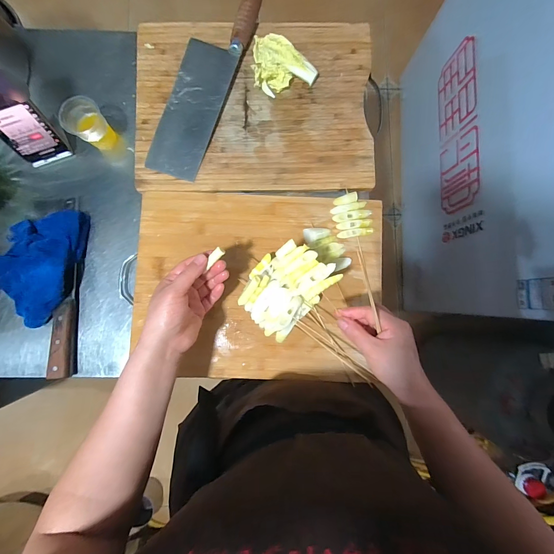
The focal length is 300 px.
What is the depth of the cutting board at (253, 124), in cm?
49.6
